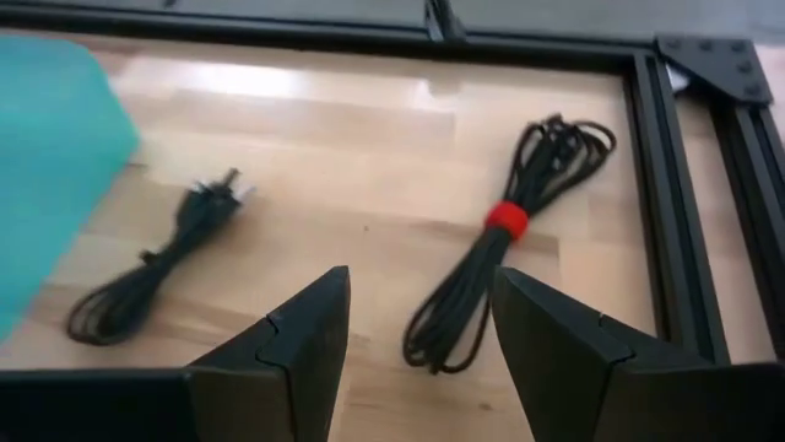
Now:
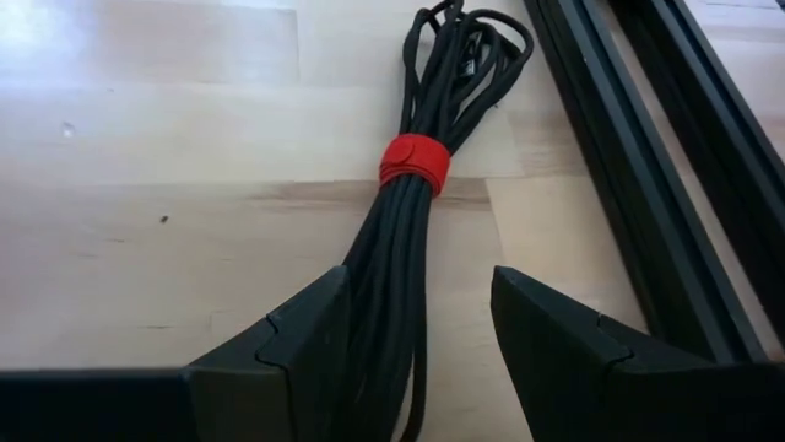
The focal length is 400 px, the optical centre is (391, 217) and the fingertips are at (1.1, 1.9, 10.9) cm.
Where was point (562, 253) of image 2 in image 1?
[607, 298]
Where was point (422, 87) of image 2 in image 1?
[523, 171]
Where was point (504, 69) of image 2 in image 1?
[591, 162]
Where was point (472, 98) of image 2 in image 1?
[560, 181]
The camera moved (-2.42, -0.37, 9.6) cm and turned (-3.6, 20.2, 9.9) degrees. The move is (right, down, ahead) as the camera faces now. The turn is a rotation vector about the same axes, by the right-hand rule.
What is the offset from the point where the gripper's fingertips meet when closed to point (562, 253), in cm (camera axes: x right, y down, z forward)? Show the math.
Match in image 1: (607, 298)
Lens distortion: small
Corrected for the turn = (607, 298) rotated by (3.6, -20.2, -9.9) degrees = (455, 242)
Shift in x = 455 - 562 = -107 px
Pixels from centre = 455 - 391 = 64 px
Depth = (focal length × move right - pixels from centre × move ahead) / shift = (400 × (-2.42) - 64 × 9.6) / (-107) = (-968 - 614.4) / (-107) = -1582.4 / (-107) = 14.8 cm
Right of the camera = (x - centre x) × depth / focal length = (562 - 391) × 14.8 / 400 = 6.3 cm
Down from the camera = (y - centre y) × depth / focal length = (253 - 217) × 14.8 / 400 = 1.3 cm
From the fingertips = (right, down, depth) - fingertips = (6.3, 1.3, 14.8) - (1.1, 1.9, 10.9) = (5.2, -0.6, 3.9) cm
Would the fingertips close on that exact spot? no
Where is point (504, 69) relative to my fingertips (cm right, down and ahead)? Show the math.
Match in image 1: (591, 162)
Lens distortion: small
Corrected for the turn = (591, 162) rotated by (3.6, -20.2, -9.9) degrees = (425, 123)
Shift in x = 425 - 504 = -79 px
Pixels from centre = 425 - 391 = 34 px
Depth = (focal length × move right - pixels from centre × move ahead) / shift = (400 × (-2.42) - 34 × 9.6) / (-79) = (-968 - 326.4) / (-79) = -1294.4 / (-79) = 16.4 cm
Right of the camera = (x - centre x) × depth / focal length = (504 - 391) × 16.4 / 400 = 4.6 cm
Down from the camera = (y - centre y) × depth / focal length = (69 - 217) × 16.4 / 400 = -6.1 cm
From the fingertips = (right, down, depth) - fingertips = (4.6, -6.1, 16.4) - (1.1, 1.9, 10.9) = (3.5, -8.0, 5.5) cm
Would the fingertips close on that exact spot? no
